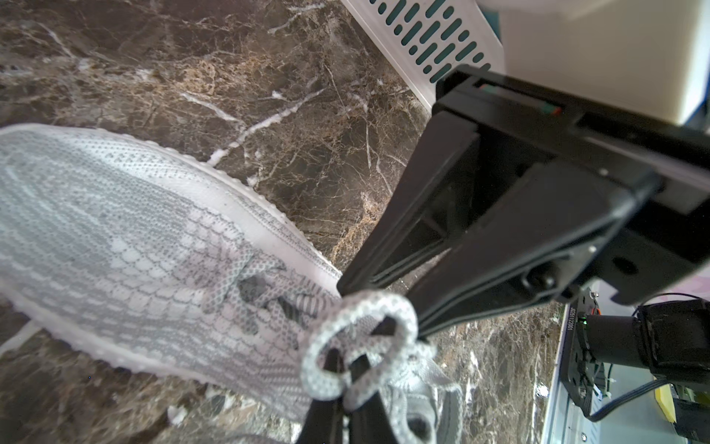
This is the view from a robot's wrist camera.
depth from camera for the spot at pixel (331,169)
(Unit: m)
In camera coordinates, the spot at pixel (331,169) has a depth of 0.206 m.

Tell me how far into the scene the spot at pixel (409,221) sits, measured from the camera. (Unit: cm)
The spot at pixel (409,221) sits 9.0 cm from the camera.

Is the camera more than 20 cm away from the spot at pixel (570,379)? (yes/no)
Yes.

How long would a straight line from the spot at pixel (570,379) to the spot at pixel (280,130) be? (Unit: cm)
The real-world distance between the spot at pixel (570,379) and the spot at pixel (280,130) is approximately 45.8 cm.

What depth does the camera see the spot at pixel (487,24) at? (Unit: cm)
The depth of the spot at pixel (487,24) is 21.6 cm.

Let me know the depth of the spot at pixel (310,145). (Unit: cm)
The camera sees the spot at pixel (310,145) at a depth of 20.0 cm.

